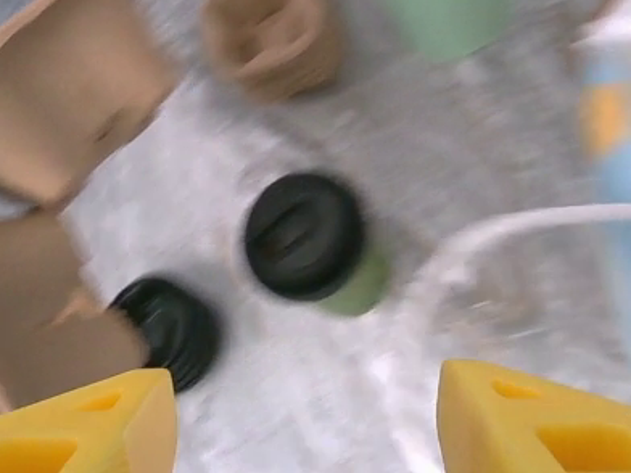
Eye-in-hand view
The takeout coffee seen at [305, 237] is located 0.298 metres from the end effector's fingertips.
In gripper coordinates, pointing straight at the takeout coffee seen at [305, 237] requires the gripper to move down.
